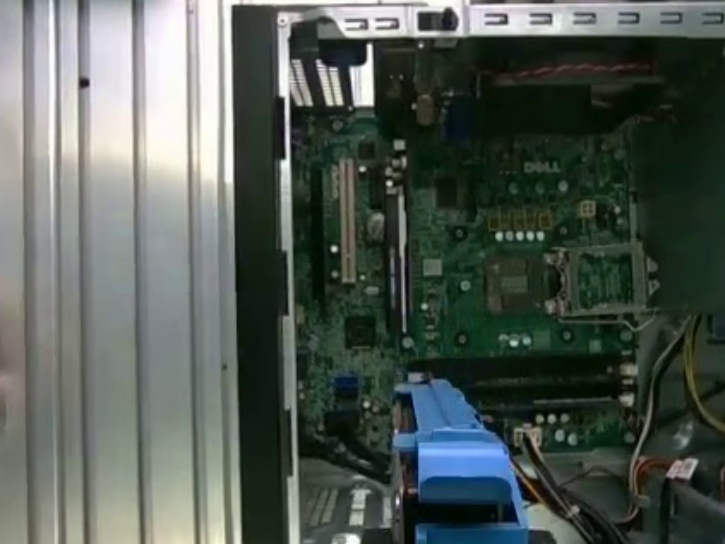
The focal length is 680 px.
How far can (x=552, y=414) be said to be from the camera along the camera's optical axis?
461mm

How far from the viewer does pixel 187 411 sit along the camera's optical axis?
49.9cm

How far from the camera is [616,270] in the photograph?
1.561ft

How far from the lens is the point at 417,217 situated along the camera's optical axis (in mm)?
485

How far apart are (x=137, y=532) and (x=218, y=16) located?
384 mm

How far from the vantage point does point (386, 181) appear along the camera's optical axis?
1.570 feet

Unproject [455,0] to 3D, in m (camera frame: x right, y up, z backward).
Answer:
(0.071, 0.205, -0.518)

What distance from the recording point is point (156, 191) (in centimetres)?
51.2

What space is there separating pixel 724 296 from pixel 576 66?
15.0cm

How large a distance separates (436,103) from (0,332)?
13.87 inches

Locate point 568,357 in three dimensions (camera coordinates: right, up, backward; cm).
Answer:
(14.4, -6.0, -46.6)

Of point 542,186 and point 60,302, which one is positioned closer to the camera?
point 542,186

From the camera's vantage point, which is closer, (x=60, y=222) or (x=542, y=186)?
(x=542, y=186)

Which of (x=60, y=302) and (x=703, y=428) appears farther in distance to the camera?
(x=60, y=302)

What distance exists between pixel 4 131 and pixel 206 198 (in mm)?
157

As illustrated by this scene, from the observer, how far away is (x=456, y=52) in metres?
0.355

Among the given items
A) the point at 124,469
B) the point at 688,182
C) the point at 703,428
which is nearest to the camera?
the point at 688,182

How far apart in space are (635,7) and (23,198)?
43.1cm

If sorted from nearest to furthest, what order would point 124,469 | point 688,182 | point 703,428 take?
point 688,182 → point 703,428 → point 124,469

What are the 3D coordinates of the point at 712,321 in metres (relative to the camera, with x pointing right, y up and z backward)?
(0.257, -0.036, -0.480)

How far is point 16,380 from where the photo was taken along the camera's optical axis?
0.504 m

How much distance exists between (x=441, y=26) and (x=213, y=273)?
10.09 inches

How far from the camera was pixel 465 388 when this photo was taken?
465 mm
